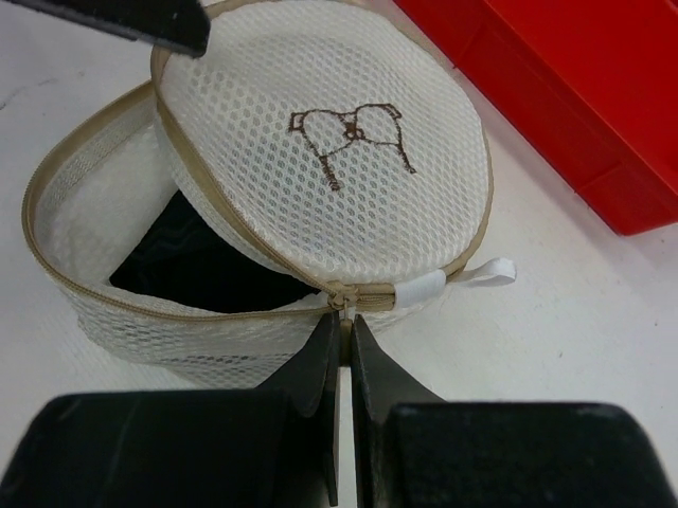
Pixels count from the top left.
Depth comparison of the spot at pixel (x=649, y=295) and the spot at pixel (x=548, y=485): the farther is the spot at pixel (x=649, y=295).
Along the camera's viewing axis, the spot at pixel (x=264, y=48) is 18 cm out.
Of the spot at pixel (x=305, y=120) and the spot at pixel (x=397, y=380), the more distant from the viewpoint is the spot at pixel (x=305, y=120).
The depth at the spot at pixel (x=76, y=340) is 26 cm.
From the lens, the spot at pixel (x=506, y=442) is about 3 cm away.
The estimated distance from the spot at pixel (x=76, y=340) to the spot at pixel (x=506, y=442) is 29 cm.
